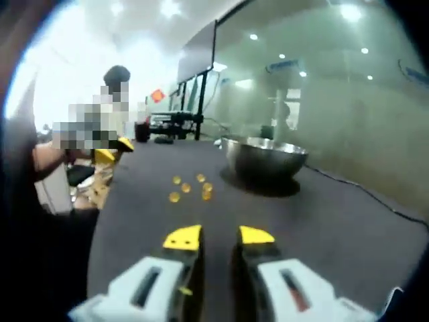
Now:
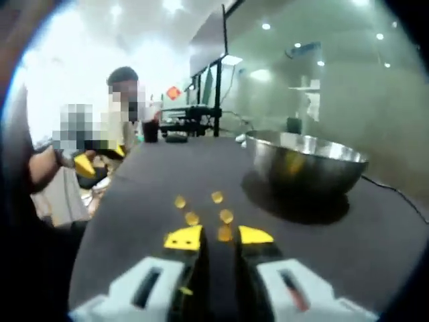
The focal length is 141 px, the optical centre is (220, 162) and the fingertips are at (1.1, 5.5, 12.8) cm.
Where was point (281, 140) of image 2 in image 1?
[249, 143]
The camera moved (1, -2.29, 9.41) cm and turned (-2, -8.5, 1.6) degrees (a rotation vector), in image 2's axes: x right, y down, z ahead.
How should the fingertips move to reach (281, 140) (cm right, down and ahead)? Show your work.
Match in image 1: (249, 143)
Lens distortion: too large to triangulate
Depth ≈ 26.8 cm
Right of the camera ≈ 12.5 cm
Down from the camera ≈ -4.5 cm
Offset = (right, down, depth) - fingertips = (12.5, -4.5, 26.8) - (1.1, 5.5, 12.8) = (11.4, -10.0, 14.0) cm
Between the fingers? no
